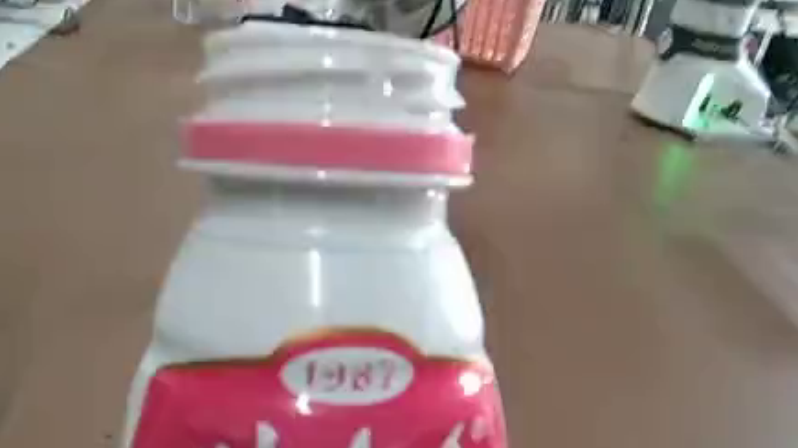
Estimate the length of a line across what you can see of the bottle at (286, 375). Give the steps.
Actual span ~ 4.5 cm
Edge pixels: (136, 375), (494, 375)
Span in pixels = 494 - 136 = 358 px
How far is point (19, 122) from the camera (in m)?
0.80
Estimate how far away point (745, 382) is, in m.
0.57
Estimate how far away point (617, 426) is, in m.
0.50
